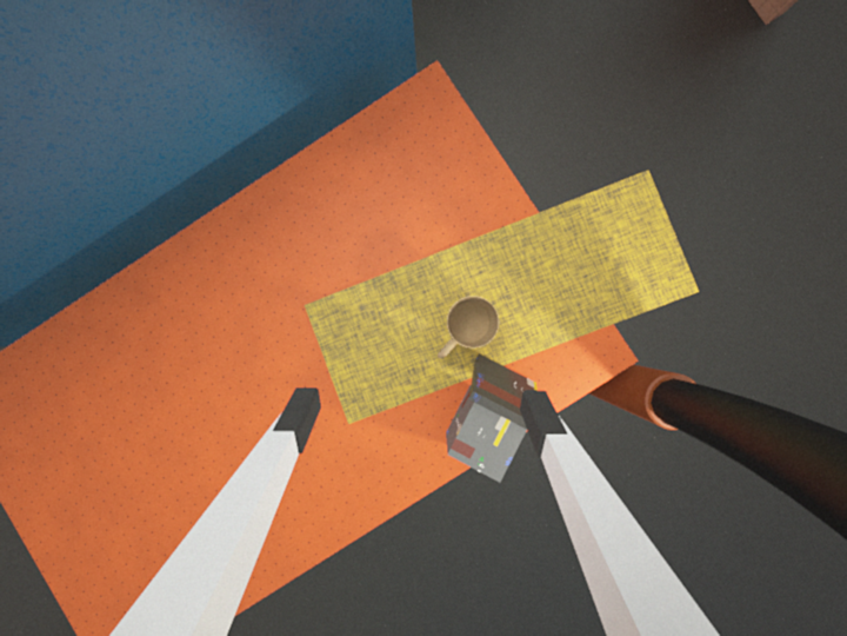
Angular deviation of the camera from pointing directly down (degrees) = 3
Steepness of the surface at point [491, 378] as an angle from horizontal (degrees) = 66
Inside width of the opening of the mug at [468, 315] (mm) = 76
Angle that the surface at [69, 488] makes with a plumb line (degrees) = 90
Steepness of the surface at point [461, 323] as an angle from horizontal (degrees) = 0
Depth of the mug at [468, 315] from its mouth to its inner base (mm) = 61
